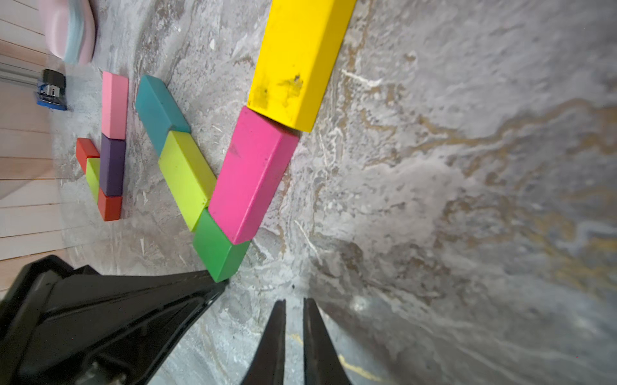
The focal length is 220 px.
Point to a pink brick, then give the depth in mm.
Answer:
[114, 105], 220 mm

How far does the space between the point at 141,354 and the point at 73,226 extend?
0.505 meters

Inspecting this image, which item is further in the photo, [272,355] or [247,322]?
[247,322]

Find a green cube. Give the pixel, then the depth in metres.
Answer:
[219, 247], 0.122 metres

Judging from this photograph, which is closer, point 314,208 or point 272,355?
point 272,355

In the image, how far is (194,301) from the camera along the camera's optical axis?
5.33 inches

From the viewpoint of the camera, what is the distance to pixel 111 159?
0.768 ft

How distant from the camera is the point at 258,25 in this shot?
0.114 meters

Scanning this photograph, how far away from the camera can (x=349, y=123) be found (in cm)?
8.9

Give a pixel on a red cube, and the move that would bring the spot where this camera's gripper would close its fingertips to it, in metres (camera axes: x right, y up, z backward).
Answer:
[109, 209], offset (-0.219, 0.030, -0.157)

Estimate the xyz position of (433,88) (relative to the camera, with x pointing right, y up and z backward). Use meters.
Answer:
(0.045, 0.031, -0.071)

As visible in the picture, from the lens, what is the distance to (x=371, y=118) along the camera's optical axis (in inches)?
3.29

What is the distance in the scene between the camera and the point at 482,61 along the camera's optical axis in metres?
0.064

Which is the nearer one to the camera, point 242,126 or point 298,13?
point 298,13

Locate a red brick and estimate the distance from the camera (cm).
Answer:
(86,151), 29.3 cm

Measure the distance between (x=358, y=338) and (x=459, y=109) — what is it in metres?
0.090

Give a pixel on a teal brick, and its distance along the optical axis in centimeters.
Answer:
[160, 110], 15.3 centimeters

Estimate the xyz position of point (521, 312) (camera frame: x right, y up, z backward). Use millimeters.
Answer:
(65, -33, -62)

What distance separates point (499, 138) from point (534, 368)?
6.2cm

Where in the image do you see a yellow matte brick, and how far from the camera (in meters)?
(297, 60), 0.084 meters

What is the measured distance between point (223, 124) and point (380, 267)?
11.6 centimetres

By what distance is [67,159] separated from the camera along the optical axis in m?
0.448

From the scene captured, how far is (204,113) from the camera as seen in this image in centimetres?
14.8
